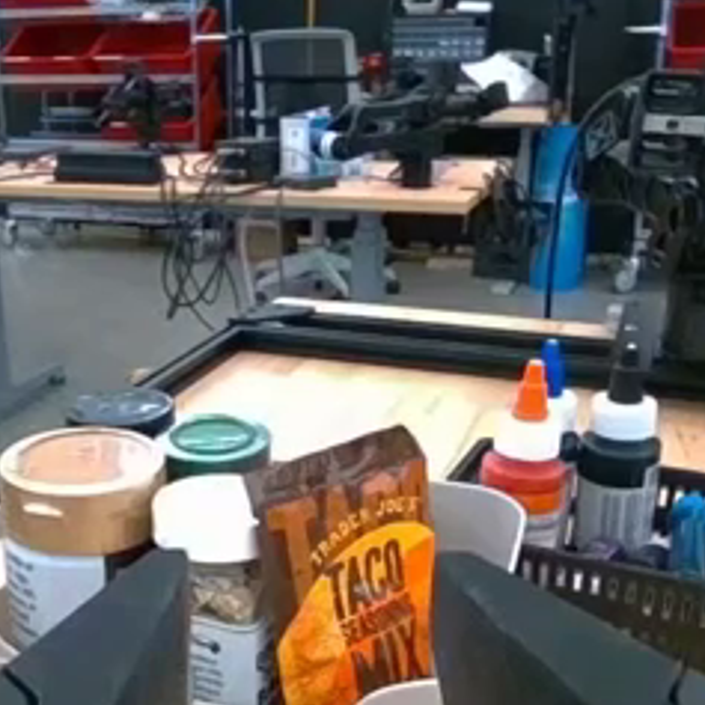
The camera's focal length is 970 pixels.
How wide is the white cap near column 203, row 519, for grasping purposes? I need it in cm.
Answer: roughly 3.1 cm
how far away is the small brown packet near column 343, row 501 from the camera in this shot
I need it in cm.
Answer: roughly 31.0 cm
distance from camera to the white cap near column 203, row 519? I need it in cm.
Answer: roughly 30.3 cm
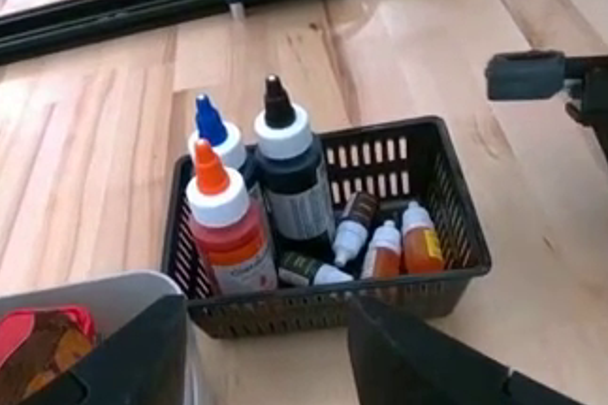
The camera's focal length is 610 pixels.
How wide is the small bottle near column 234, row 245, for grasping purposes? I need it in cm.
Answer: roughly 3.2 cm
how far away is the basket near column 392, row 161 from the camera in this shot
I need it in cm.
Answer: roughly 35.1 cm
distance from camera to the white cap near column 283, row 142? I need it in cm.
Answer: roughly 29.6 cm
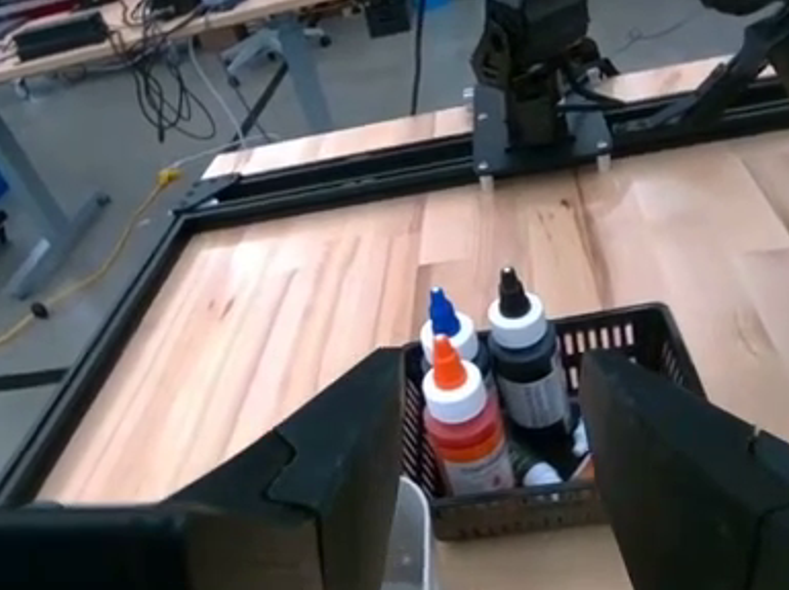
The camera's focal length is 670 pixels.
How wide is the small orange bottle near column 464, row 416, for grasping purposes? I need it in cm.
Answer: roughly 3.5 cm
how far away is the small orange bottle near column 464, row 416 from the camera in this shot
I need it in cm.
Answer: roughly 29.3 cm
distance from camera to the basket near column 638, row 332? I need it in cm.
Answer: roughly 37.0 cm
